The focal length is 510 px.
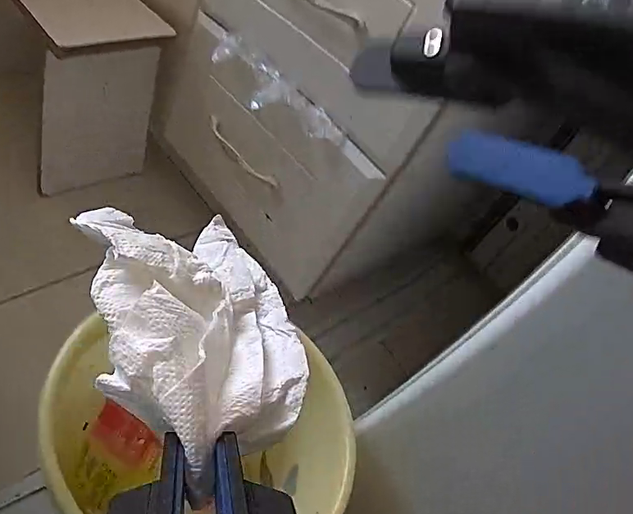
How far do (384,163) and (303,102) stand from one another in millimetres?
111

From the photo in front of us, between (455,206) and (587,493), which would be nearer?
(587,493)

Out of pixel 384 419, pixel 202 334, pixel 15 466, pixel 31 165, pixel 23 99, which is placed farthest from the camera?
pixel 23 99

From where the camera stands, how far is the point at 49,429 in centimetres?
25.1

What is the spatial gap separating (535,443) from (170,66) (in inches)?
25.20

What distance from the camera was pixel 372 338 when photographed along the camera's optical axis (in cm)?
78.4

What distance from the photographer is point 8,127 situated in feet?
2.360

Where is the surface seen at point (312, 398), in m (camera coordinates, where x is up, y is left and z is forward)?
(-0.108, 0.001, 0.378)

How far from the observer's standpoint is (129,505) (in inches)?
3.23

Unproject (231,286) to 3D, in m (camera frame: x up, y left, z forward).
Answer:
(-0.008, 0.025, 0.145)

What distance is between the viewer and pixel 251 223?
656 millimetres

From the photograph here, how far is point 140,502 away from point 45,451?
0.679 ft

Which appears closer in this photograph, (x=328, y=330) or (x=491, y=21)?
(x=491, y=21)

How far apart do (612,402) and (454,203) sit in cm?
57.6

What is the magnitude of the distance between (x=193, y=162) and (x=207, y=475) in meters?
0.642

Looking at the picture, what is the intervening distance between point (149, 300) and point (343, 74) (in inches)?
16.34

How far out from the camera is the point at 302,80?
20.54 inches

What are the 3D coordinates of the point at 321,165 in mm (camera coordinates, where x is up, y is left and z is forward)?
(99, -7, 541)

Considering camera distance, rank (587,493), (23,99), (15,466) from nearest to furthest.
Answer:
(587,493), (15,466), (23,99)

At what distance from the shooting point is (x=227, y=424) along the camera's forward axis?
111mm

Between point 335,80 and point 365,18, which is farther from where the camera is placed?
point 335,80

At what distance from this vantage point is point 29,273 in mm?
582

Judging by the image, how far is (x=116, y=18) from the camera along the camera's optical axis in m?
0.584
